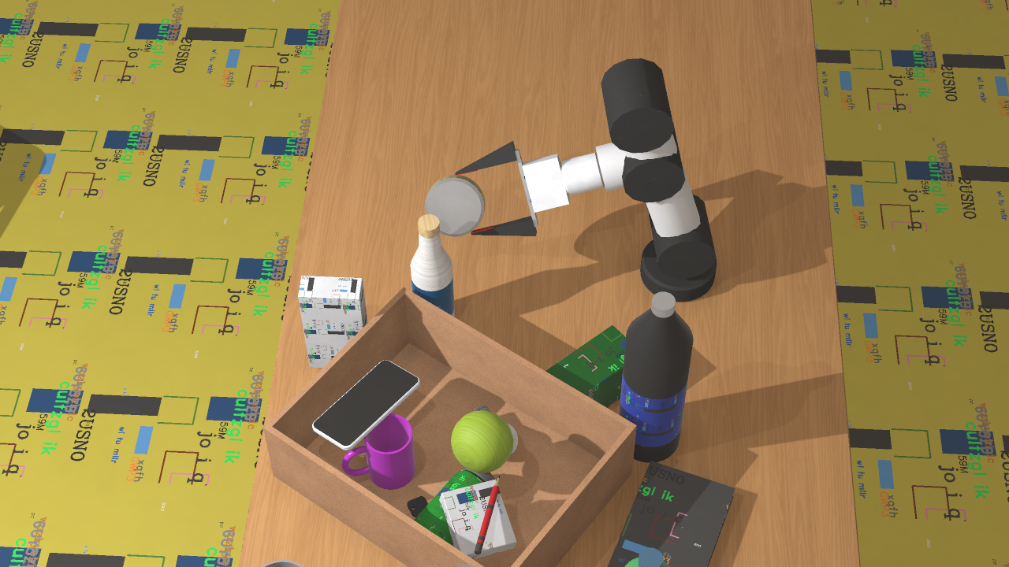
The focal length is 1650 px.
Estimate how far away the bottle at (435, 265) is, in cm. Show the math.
True size ≈ 5.8 cm
Edges: (410, 267), (451, 265)
Apparent size = √((451 - 410)² + (267 - 265)²) = 41 px
Depth = focal length × true size / apparent size = 1650 × 5.8 / 41 = 233.4 cm
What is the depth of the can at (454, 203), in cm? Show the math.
True size ≈ 8.5 cm
Edges: (437, 180), (473, 228)
Apparent size = √((473 - 437)² + (228 - 180)²) = 60 px
Depth = focal length × true size / apparent size = 1650 × 8.5 / 60 = 233.8 cm
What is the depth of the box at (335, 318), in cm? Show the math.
True size ≈ 9.4 cm
Edges: (301, 322), (366, 315)
Apparent size = √((366 - 301)² + (322 - 315)²) = 65 px
Depth = focal length × true size / apparent size = 1650 × 9.4 / 65 = 238.6 cm
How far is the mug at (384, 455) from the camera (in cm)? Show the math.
True size ≈ 8.7 cm
Edges: (365, 435), (409, 481)
Apparent size = √((409 - 365)² + (481 - 435)²) = 64 px
Depth = focal length × true size / apparent size = 1650 × 8.7 / 64 = 224.3 cm
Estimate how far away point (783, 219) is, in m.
2.587
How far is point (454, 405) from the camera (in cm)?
236.4
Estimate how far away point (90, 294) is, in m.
3.465
